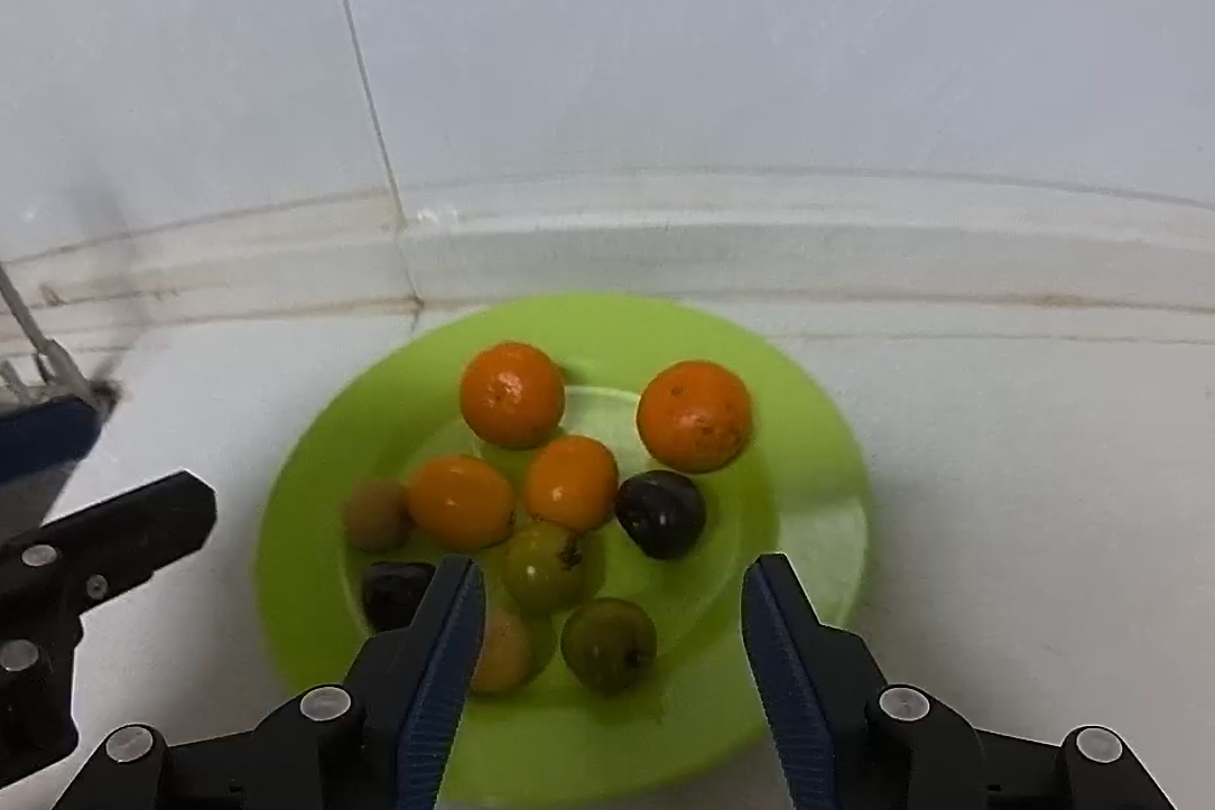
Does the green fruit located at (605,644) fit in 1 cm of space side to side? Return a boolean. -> False
